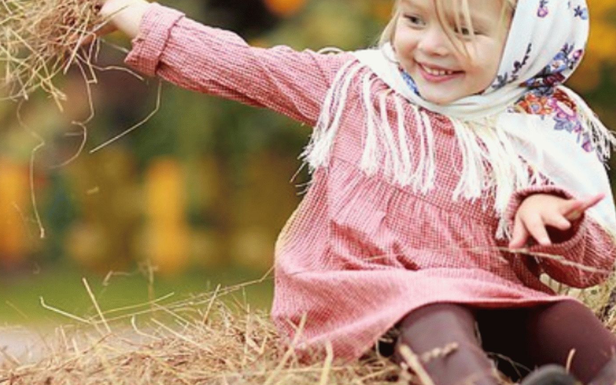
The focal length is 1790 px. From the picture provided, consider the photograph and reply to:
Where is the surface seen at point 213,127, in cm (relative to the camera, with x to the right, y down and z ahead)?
(-44, -30, 833)

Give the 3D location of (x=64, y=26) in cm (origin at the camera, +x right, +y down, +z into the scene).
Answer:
(-43, -30, 320)

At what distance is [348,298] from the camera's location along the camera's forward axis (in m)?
3.01

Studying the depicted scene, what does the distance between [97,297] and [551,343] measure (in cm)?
470

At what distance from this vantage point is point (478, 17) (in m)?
3.02

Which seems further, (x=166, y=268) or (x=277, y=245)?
(x=166, y=268)

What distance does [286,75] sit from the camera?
321 cm

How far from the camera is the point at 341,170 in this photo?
3.18m

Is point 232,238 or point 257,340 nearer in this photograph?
point 257,340

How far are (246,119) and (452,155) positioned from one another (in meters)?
5.20

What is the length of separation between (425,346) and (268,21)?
6.59m

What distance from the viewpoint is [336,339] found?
9.78 feet

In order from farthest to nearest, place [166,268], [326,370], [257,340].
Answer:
[166,268] → [257,340] → [326,370]

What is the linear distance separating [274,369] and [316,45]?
499 centimetres

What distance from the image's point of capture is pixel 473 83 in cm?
310

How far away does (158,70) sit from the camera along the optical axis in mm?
3223

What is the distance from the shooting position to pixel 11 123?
8470 mm

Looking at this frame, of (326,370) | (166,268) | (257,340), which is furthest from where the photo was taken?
(166,268)

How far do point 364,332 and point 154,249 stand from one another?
552 centimetres

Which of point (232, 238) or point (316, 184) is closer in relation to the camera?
point (316, 184)

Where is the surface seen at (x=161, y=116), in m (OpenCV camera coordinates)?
(-0.71, -0.36, 8.62)

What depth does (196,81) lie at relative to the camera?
319 cm

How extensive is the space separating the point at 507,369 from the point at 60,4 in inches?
40.4
